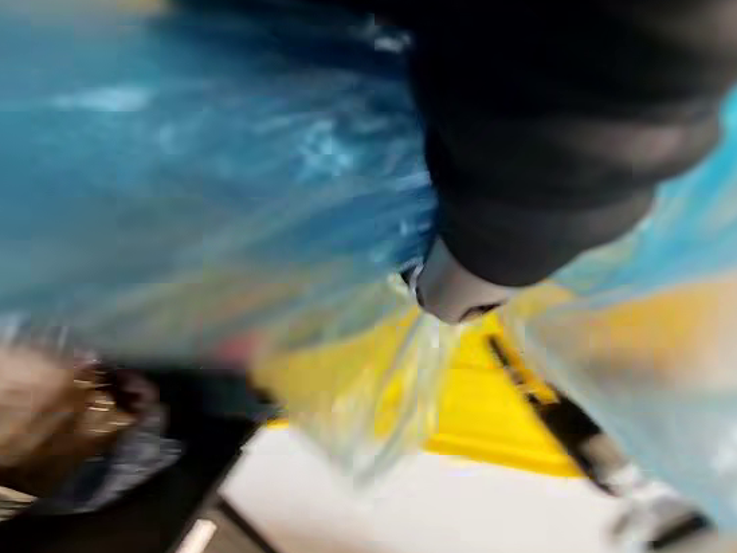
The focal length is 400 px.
<question>Point 530,235 — depth in centimetres?</question>
<answer>~7.1 centimeters</answer>
<question>Depth difference? point 508,273 vs. point 641,149. Report lengths in centimetres.</question>
<answer>~3.6 centimeters</answer>
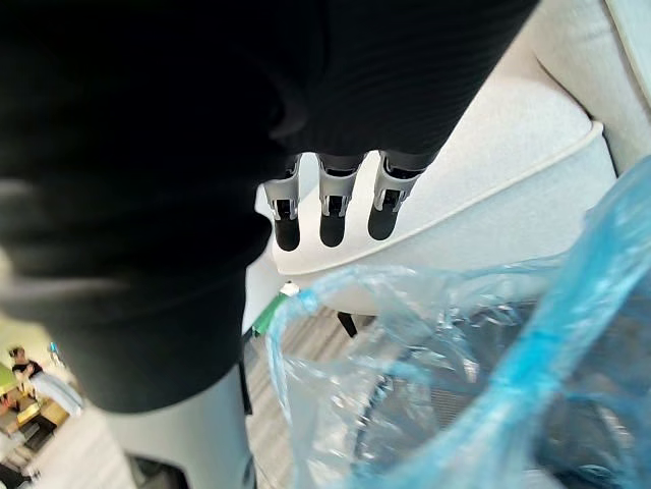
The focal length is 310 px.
<question>Point 506,113 — depth in centimetres?</question>
<answer>~27.5 centimeters</answer>
<question>Depth difference? point 612,105 vs. point 124,420. Report lengths in centimetres.</question>
<answer>~17.5 centimeters</answer>
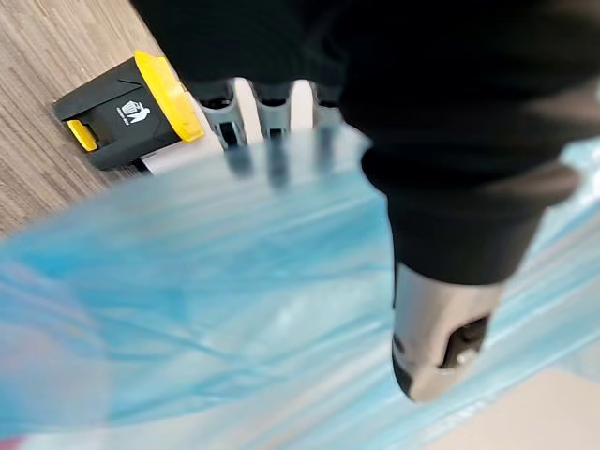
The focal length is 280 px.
<question>Point 171,44 — depth in centimetres?</question>
<answer>~7.2 centimeters</answer>
